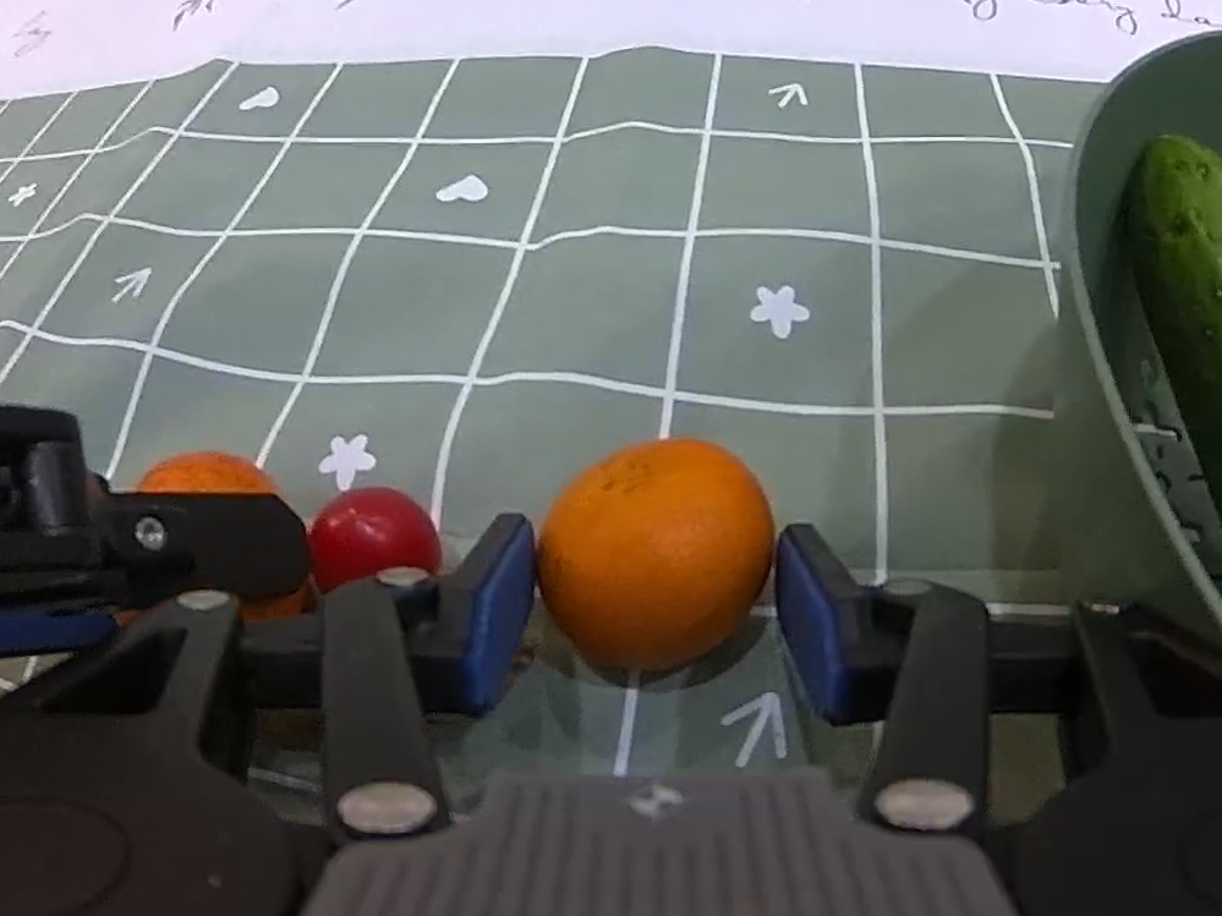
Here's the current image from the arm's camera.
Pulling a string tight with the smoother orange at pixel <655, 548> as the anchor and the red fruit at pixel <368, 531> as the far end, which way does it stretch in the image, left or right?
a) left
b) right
a
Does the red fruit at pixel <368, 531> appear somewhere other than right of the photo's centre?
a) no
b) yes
b
